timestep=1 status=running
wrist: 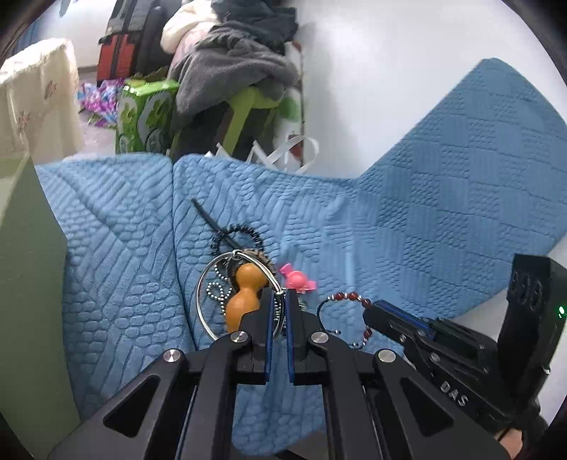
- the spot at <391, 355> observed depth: 2.4 inches
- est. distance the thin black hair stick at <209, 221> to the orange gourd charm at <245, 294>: 3.6 inches
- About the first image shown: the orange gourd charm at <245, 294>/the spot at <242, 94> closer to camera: the orange gourd charm at <245, 294>
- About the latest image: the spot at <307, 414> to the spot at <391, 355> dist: 6.2 inches
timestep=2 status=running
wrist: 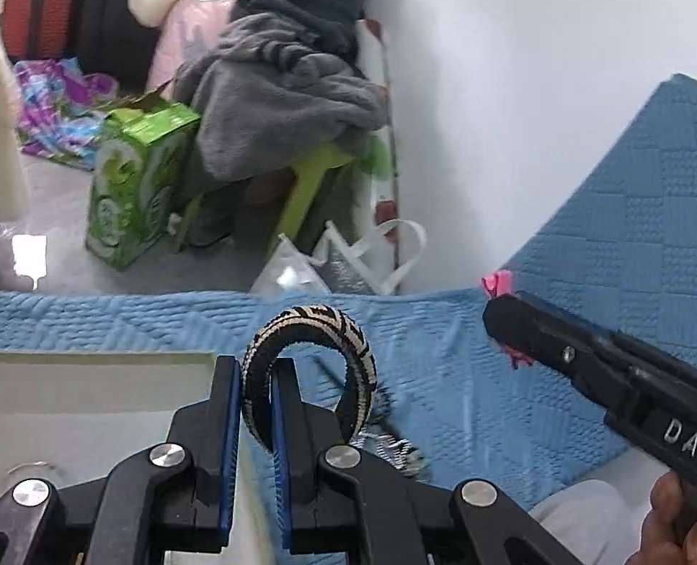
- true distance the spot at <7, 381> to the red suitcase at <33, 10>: 55.9 inches
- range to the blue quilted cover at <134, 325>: 15.7 inches
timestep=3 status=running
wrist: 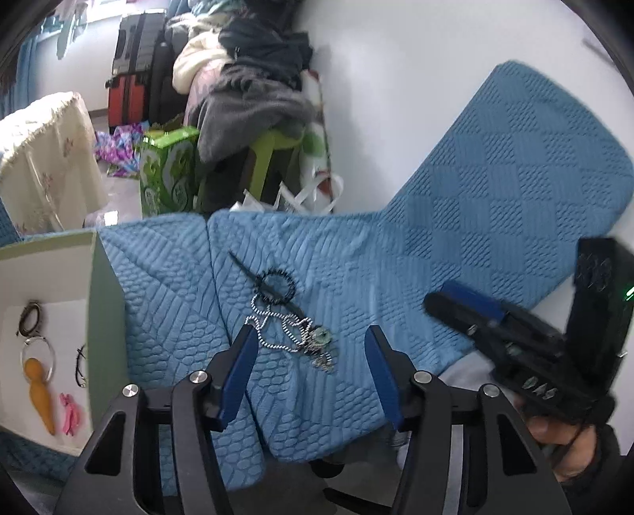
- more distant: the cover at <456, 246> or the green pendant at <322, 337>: the cover
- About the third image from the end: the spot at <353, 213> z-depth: 15.8 inches
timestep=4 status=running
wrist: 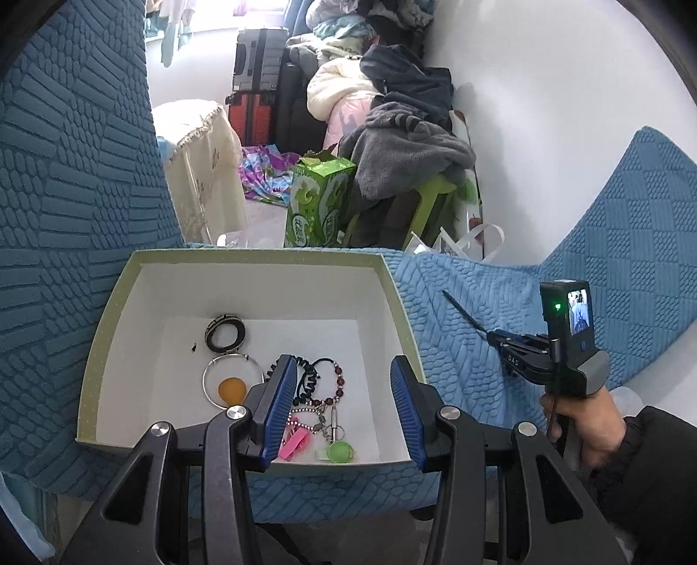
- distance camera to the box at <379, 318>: 9.8 inches
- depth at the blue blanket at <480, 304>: 15.5 inches
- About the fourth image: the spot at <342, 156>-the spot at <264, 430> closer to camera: the spot at <264, 430>
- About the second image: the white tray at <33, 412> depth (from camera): 11.4 inches
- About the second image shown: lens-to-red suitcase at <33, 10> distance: 38.0 inches
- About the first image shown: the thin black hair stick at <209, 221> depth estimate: 8.8 inches
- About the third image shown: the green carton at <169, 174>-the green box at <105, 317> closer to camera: the green box
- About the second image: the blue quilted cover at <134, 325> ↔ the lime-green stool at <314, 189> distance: 19.4 inches
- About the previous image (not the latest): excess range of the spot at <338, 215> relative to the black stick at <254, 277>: 7.1 inches
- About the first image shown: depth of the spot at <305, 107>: 27.6 inches
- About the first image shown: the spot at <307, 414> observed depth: 6.1 inches
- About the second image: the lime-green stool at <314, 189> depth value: 32.2 inches
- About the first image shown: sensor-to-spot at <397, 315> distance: 5.4 inches
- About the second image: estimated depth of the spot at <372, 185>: 37.7 inches
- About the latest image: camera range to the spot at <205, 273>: 9.1 inches
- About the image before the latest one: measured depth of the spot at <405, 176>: 21.8 inches
